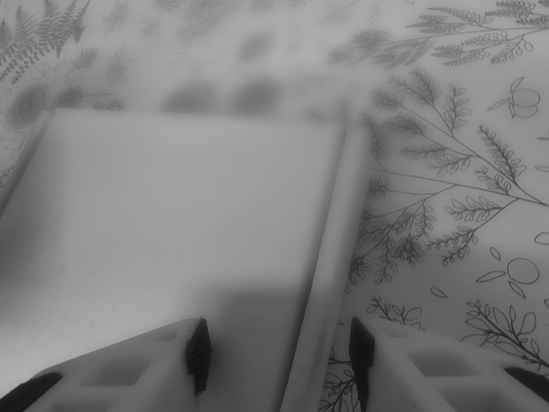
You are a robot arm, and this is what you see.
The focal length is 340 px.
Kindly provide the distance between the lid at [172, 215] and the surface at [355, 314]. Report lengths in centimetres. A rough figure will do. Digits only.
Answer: 8
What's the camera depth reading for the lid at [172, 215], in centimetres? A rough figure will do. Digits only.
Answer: 12
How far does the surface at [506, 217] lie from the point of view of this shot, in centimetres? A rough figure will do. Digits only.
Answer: 12
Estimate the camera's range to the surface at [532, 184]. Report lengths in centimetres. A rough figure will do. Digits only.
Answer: 12
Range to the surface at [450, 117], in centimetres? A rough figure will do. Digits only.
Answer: 14
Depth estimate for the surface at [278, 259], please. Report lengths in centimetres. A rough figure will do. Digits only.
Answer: 10
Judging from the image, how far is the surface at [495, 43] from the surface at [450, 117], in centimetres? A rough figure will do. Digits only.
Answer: 4
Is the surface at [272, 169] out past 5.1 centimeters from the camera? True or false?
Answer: True
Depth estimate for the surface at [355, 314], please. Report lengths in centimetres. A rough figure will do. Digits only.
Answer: 12
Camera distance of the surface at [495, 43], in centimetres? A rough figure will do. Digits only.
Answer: 14
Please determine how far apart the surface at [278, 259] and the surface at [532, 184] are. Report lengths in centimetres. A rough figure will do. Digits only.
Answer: 10
